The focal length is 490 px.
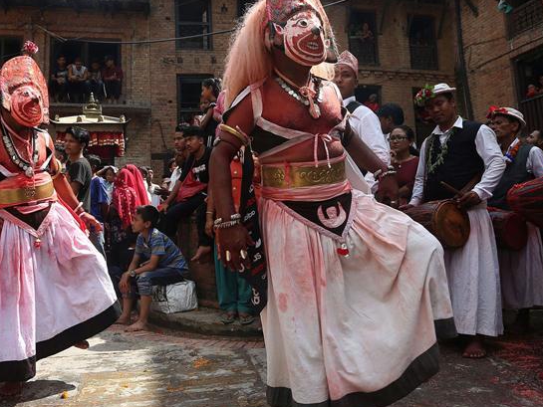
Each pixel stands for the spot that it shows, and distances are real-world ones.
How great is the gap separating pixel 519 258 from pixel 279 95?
3.11m

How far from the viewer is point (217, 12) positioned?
689 inches

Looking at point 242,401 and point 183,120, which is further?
point 183,120

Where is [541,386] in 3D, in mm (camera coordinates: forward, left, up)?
(3058, -1614, -1097)

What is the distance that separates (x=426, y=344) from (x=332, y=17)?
1735 centimetres

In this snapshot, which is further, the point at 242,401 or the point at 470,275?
the point at 470,275

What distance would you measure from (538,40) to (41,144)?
15.0 meters

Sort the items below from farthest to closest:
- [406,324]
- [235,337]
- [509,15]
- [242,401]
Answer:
1. [509,15]
2. [235,337]
3. [242,401]
4. [406,324]

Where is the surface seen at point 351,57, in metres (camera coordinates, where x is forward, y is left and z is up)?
(4.42, -0.71, 1.31)

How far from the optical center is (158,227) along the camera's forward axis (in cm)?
598

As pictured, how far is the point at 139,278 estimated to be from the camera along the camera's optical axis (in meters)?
5.28

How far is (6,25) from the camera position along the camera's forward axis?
16256mm

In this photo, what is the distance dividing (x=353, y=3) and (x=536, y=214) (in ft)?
55.6

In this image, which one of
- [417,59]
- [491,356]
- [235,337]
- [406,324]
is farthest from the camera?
[417,59]

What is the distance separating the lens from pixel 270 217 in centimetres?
246

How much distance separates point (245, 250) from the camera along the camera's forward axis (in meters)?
2.32

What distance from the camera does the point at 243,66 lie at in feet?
8.28

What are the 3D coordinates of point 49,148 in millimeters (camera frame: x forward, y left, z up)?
(3609, 1663, 411)

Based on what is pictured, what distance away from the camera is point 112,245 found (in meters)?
7.16

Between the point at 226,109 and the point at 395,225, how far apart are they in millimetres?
1020

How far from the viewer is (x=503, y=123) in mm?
5088

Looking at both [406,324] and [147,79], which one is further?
[147,79]

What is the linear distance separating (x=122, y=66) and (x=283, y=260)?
1628cm
